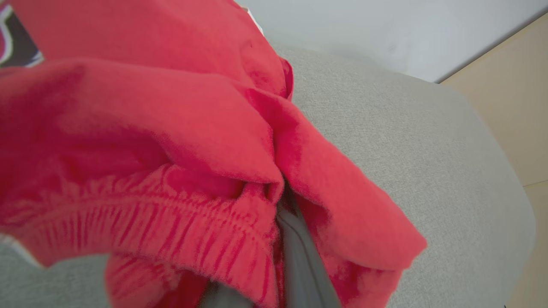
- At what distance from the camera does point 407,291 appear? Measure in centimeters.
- 16.8 cm
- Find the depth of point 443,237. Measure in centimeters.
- 21.0 cm
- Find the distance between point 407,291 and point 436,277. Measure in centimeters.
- 4.3 cm
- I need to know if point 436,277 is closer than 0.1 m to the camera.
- no
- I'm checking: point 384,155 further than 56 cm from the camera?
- no
